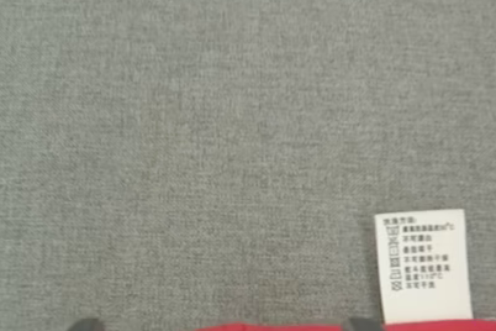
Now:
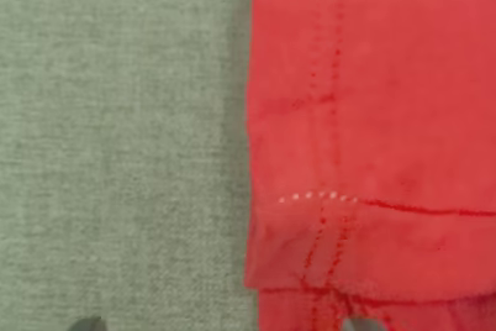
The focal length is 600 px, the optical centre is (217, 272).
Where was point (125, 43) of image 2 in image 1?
out of view
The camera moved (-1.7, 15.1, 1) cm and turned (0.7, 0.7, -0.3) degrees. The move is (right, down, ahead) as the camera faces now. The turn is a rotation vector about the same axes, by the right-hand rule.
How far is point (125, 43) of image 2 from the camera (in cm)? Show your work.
In image 1: out of view, so can't triangulate
Estimated depth ≈ 13.9 cm
